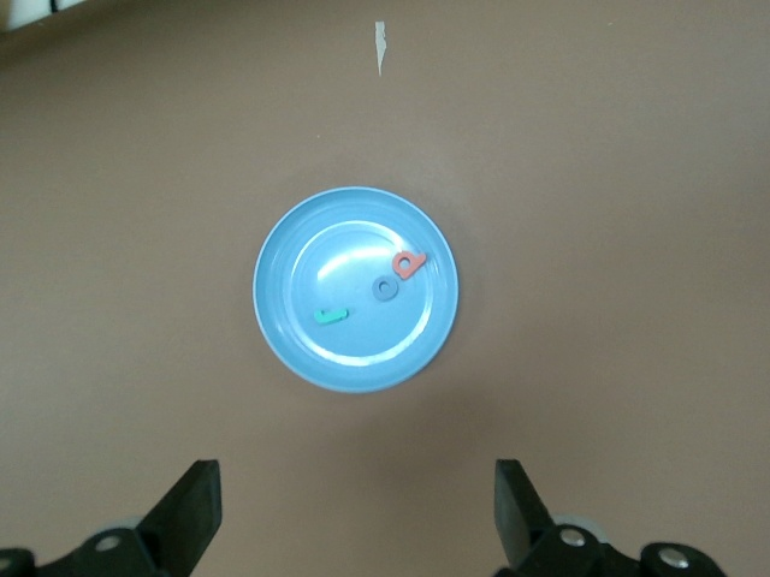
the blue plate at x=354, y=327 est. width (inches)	7.7
